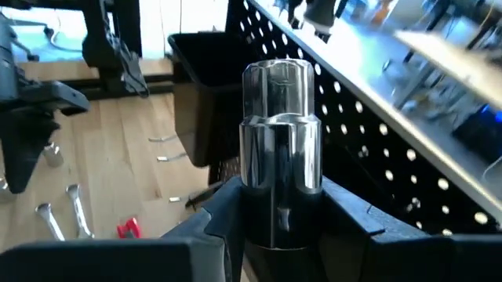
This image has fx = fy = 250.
Operator: Estimate depth: the silver socket seen at (x=280, y=134). Measure in inches. Return JSON.
Robot: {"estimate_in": 3.1}
Operator: Edge to edge, how wide is the silver socket seen at (x=280, y=134)? Measure in inches. Return JSON.
Robot: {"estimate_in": 1.1}
Operator: How long is the silver socket seen at (x=280, y=134) from one end to the other? Measure in inches. Return JSON.
Robot: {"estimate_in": 2.4}
